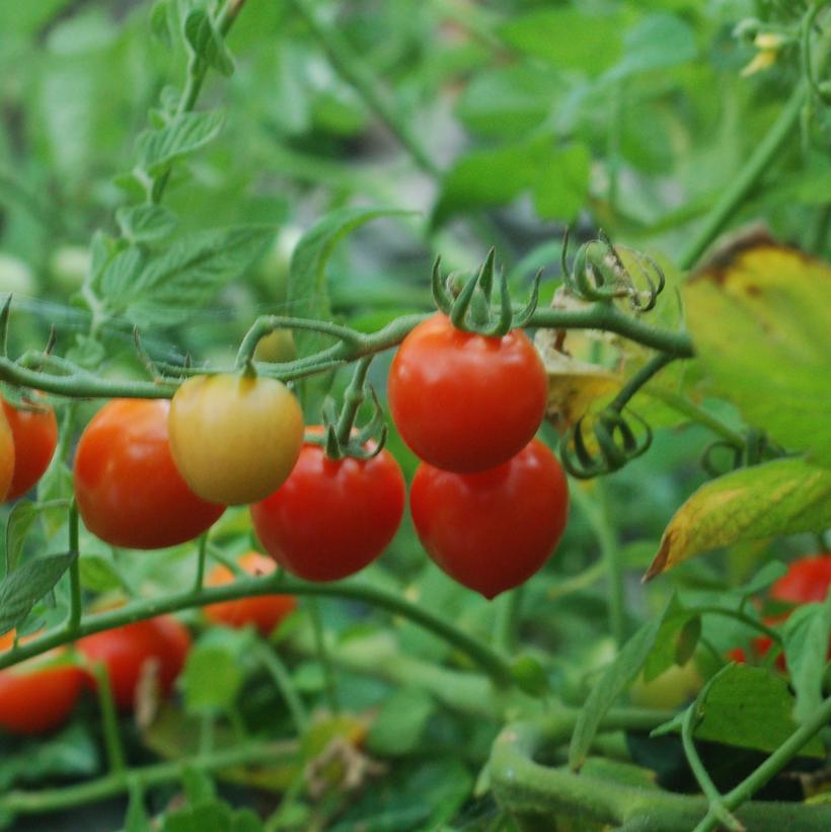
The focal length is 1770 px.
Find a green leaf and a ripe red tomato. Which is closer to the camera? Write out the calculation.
Green leaf: pixel (613, 685), depth ≈ 37.8 cm
Ripe red tomato: pixel (466, 395), depth ≈ 34.0 cm
Compare the depths: 34.0 < 37.8
Answer: ripe red tomato
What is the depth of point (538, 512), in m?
0.382
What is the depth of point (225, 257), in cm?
42.5
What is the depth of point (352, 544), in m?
0.386
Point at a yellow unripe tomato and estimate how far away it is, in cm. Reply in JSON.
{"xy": [234, 436], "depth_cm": 32.8}
